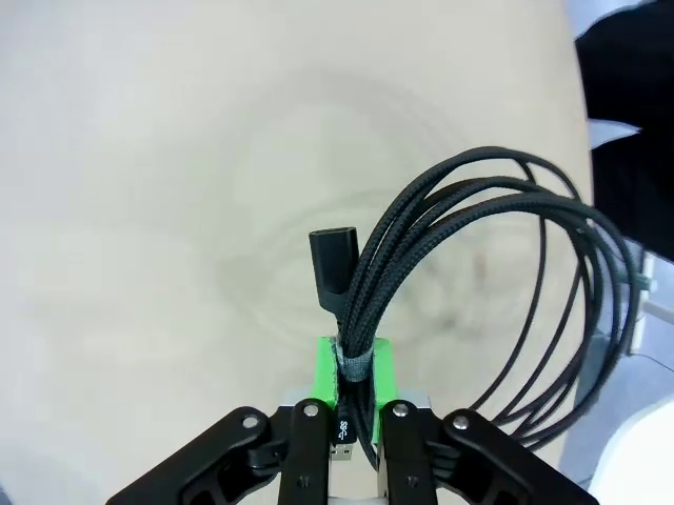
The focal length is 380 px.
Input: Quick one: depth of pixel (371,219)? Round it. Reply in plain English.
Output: It's about 22 centimetres away.
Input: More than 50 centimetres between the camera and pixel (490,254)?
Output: no
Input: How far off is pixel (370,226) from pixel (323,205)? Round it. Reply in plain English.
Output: 3 centimetres or so.
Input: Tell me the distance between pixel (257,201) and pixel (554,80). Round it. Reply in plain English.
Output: I get 21 centimetres.
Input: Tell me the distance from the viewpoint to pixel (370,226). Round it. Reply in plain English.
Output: Maybe 22 centimetres.
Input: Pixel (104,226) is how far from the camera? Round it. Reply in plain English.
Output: Close to 20 centimetres.
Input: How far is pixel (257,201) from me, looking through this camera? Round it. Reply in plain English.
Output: I'd estimate 21 centimetres.
